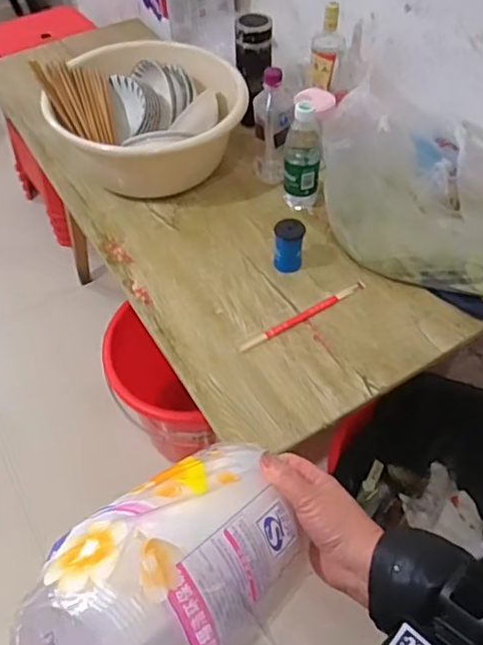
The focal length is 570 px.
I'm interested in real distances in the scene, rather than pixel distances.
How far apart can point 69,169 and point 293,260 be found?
503 mm

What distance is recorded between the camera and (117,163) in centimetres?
101.7

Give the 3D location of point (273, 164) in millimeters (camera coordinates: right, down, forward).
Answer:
(58, -291, 1043)

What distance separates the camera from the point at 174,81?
1.07 m

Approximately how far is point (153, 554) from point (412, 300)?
66.1cm

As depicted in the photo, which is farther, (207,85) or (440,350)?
(207,85)

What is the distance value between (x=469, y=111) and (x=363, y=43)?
0.27 metres

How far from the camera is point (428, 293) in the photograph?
894 mm

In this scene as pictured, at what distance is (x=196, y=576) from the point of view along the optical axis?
35.2 centimetres

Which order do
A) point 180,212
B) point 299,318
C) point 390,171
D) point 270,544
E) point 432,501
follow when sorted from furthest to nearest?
point 432,501, point 180,212, point 299,318, point 390,171, point 270,544

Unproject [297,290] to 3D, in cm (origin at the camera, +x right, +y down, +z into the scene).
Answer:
(8.9, -5.1, 90.7)

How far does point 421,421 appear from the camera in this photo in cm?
128.5

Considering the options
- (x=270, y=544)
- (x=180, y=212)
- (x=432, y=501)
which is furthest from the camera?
(x=432, y=501)

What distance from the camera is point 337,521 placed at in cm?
45.1

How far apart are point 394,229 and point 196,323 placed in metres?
0.32

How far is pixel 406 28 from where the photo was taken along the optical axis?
988 mm

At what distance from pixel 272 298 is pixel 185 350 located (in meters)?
0.16

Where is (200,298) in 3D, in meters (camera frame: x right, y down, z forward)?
(-0.064, -0.038, 0.897)

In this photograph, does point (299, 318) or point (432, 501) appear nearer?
point (299, 318)

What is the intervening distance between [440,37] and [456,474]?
0.91 meters

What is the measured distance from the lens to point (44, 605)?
13.06 inches

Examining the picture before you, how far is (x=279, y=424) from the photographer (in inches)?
29.91

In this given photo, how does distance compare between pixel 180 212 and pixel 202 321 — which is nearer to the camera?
pixel 202 321
